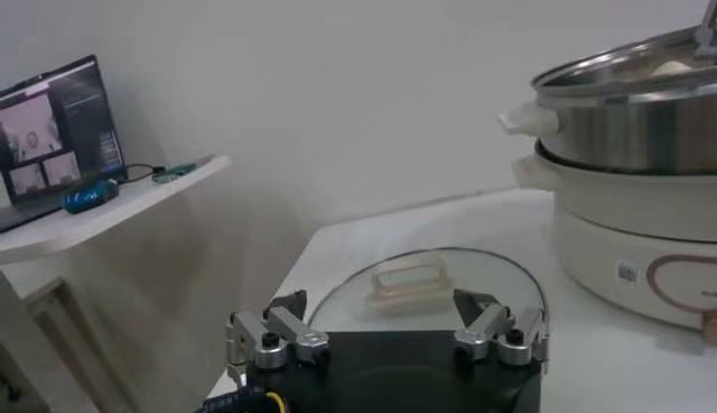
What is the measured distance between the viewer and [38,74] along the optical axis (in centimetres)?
80.8

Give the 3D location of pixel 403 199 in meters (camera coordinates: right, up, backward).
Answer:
(0.087, 0.022, -0.765)

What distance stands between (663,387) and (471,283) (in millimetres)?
214

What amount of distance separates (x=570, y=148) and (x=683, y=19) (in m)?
0.445

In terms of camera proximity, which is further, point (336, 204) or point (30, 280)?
point (30, 280)

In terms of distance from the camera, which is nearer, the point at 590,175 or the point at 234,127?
the point at 590,175

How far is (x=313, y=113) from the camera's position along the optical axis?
736 mm

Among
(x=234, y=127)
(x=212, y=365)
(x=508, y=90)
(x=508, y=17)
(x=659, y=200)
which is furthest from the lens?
(x=212, y=365)

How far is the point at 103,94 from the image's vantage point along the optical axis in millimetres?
737

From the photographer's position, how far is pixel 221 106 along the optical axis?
76.9 cm

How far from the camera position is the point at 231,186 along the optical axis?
0.834 m

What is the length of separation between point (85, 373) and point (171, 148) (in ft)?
2.637

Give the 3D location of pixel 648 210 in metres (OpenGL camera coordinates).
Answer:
(0.232, 0.000, -0.296)

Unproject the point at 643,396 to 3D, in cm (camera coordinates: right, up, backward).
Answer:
(21.5, -14.2, -27.8)

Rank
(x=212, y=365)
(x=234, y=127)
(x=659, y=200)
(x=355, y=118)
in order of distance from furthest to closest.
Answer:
1. (x=212, y=365)
2. (x=234, y=127)
3. (x=355, y=118)
4. (x=659, y=200)

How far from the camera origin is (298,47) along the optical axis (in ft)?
2.275

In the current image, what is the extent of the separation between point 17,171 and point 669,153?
1.157m

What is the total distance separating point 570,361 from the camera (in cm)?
32.2

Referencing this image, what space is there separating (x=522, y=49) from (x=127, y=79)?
800 millimetres

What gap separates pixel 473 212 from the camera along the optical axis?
65.7cm

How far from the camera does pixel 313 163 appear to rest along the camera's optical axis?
2.542 ft

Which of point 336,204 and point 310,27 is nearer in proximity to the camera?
point 310,27

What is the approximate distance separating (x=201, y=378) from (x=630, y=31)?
1.316 meters
